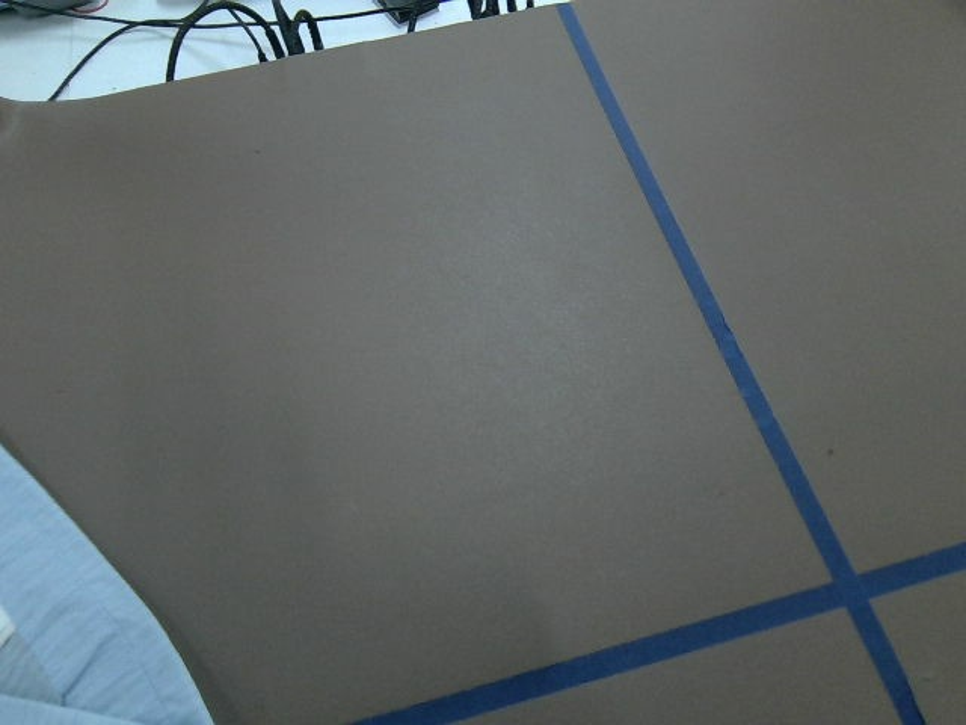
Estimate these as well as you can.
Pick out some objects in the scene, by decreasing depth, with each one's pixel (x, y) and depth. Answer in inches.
1. blue tape: [900, 576], 11.4 in
2. light blue cloth: [109, 662], 11.0 in
3. blue tape: [686, 639], 11.0 in
4. blue tape: [891, 671], 10.7 in

